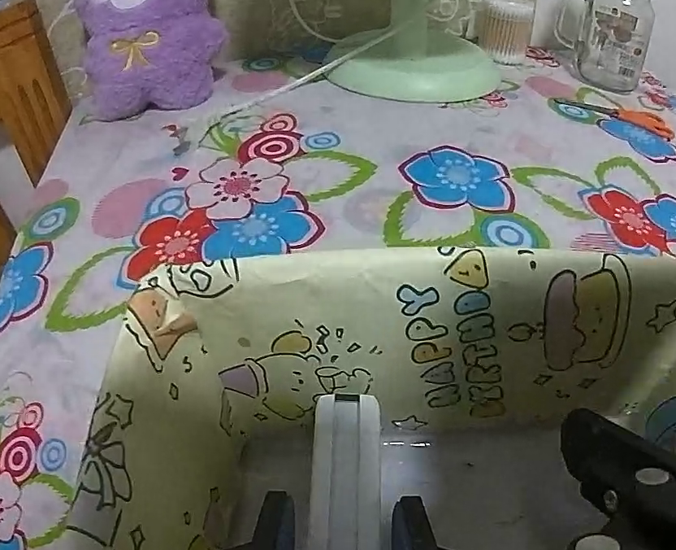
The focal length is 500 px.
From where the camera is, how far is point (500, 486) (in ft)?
0.569

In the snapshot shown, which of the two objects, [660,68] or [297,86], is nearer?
[297,86]

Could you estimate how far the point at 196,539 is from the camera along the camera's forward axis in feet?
0.404

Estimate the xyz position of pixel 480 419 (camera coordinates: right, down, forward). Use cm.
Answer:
(5.3, 5.2, 17.3)

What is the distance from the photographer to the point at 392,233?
0.961ft

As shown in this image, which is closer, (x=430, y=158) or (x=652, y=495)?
(x=652, y=495)

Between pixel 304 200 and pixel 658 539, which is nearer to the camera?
pixel 658 539

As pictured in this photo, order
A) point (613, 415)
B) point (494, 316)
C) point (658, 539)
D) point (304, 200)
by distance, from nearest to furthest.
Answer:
point (658, 539) → point (494, 316) → point (613, 415) → point (304, 200)

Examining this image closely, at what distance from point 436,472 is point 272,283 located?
0.337 feet

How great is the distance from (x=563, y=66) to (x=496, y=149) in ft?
0.863

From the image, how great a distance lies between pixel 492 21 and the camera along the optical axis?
0.487m

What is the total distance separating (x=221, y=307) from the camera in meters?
0.137

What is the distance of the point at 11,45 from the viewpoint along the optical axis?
1.292 feet

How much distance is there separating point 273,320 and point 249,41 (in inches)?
18.79

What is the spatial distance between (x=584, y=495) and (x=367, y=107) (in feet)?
1.226

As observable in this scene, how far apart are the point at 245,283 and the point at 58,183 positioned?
0.324 meters

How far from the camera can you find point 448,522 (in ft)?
0.541

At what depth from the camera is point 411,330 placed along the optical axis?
14.4 centimetres

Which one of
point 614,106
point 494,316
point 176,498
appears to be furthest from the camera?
point 614,106

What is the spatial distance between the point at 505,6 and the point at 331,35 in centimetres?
19.6

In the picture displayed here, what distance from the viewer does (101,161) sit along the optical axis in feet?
1.258

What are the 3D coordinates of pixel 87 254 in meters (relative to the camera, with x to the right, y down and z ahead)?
(-0.161, -0.020, 0.297)

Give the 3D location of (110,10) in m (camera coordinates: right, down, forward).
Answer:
(-0.198, -0.249, 0.374)
